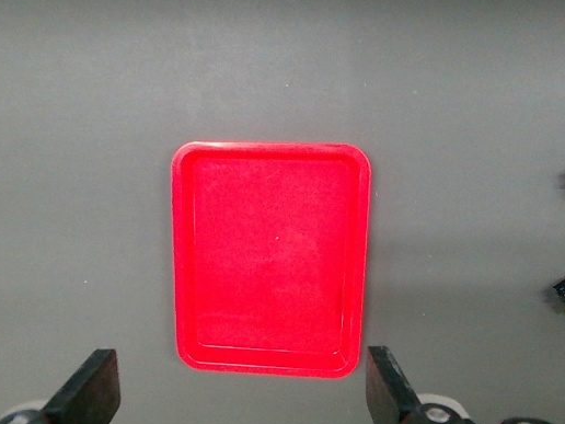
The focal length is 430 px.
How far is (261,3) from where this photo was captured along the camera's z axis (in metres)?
0.55

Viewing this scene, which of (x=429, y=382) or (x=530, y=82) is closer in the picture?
(x=530, y=82)

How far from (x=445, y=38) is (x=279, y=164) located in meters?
0.27

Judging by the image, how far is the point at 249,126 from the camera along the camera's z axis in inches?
22.81

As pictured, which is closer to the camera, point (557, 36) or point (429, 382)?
point (557, 36)

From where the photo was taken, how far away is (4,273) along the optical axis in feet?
2.11

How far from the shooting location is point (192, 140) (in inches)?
23.13

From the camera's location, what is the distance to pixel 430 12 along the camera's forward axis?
54.1 centimetres

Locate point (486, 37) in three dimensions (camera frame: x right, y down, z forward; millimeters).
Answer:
(258, -220, 542)

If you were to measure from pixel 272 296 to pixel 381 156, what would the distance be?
25.1cm

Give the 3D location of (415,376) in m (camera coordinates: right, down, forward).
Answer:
(0.197, 0.244, 0.630)

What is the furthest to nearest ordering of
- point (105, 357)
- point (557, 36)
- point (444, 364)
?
point (444, 364) > point (557, 36) > point (105, 357)

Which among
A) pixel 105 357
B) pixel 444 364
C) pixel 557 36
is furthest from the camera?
pixel 444 364

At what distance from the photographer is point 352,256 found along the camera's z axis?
599mm

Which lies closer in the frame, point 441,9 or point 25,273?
point 441,9

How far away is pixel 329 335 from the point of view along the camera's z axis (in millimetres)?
623

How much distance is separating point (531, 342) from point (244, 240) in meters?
0.43

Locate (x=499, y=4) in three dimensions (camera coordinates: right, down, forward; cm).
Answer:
(27.1, -25.8, 53.4)

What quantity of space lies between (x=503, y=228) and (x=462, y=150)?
12.2cm

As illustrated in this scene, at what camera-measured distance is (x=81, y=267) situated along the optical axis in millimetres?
632

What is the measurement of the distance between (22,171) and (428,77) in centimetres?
58.7

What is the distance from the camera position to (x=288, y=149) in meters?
0.57

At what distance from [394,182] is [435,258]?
12.2 cm
